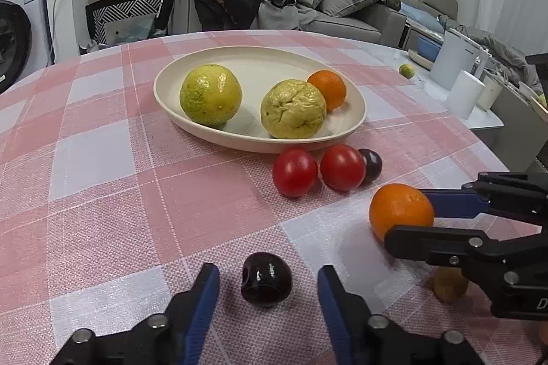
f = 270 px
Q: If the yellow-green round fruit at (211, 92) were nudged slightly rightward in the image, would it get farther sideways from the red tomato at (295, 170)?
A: no
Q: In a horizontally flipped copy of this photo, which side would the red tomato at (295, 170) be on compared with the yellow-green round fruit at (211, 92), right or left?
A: left
